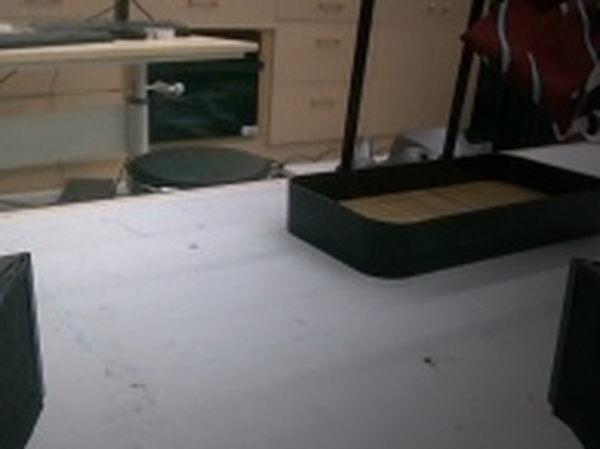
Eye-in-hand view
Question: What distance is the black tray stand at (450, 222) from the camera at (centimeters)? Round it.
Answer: 35 centimeters

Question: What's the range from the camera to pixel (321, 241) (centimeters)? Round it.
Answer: 38 centimeters

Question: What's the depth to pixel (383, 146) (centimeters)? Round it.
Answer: 326 centimeters

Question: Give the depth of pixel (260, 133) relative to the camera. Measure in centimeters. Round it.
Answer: 298 centimeters

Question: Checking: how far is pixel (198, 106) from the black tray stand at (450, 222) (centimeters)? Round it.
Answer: 259 centimeters

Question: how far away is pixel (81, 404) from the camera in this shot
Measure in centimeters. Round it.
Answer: 22 centimeters

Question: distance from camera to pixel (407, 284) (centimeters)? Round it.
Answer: 34 centimeters

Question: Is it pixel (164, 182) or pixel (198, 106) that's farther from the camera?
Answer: pixel (198, 106)

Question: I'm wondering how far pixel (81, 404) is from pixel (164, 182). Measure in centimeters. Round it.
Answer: 111 centimeters

